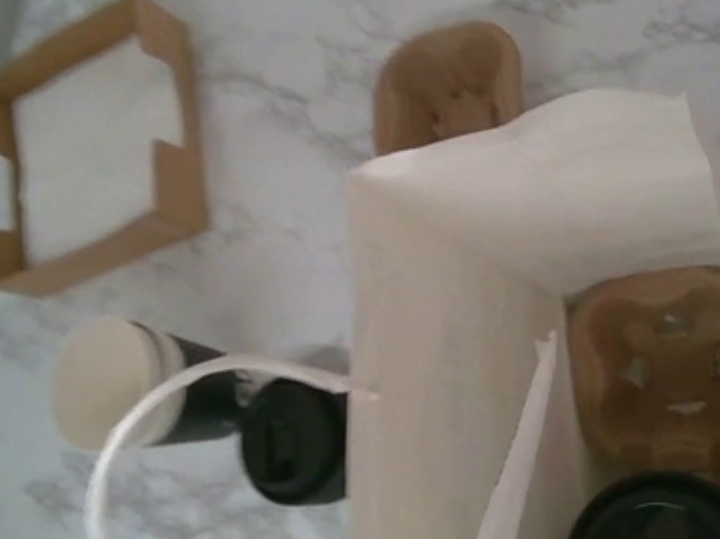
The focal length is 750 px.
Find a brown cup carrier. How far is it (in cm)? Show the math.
Pixel: (448, 84)
Edges: (375, 102), (519, 64)
Span in the image = √((519 − 375)² + (102 − 64)²) = 149 px
Physical span ≈ 10.2 cm
Depth = focal length × physical span / span in the image = 750 × 10.2 / 149 = 51.3 cm
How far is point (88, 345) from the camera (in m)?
0.490
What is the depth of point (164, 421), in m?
0.471
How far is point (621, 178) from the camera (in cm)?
25.8
